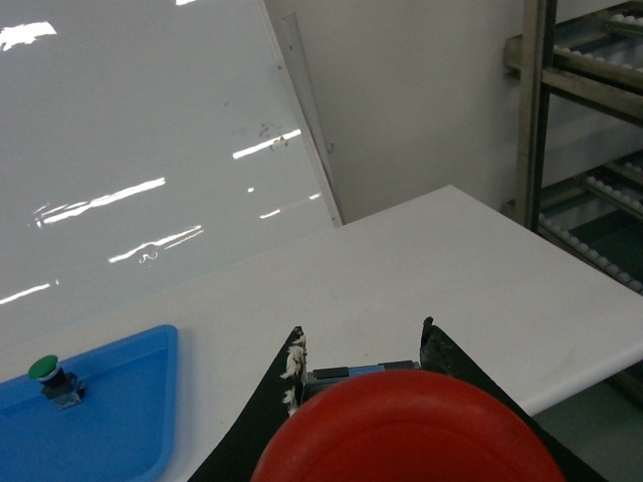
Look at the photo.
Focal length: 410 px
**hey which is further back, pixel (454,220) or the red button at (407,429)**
pixel (454,220)

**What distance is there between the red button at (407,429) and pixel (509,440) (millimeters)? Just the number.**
17

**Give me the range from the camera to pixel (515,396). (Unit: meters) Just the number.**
0.449

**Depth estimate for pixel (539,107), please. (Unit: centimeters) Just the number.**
105.6

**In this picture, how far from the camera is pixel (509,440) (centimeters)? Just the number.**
6.5

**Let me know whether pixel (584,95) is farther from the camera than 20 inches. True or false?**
True.

